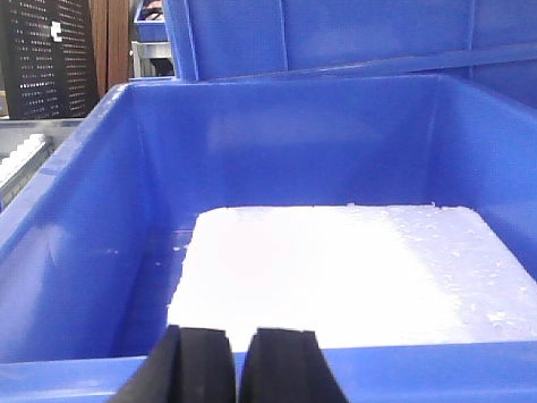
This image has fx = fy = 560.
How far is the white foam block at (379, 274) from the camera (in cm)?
38.0
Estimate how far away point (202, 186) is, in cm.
61.6
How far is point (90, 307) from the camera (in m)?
0.361
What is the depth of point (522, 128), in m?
0.411
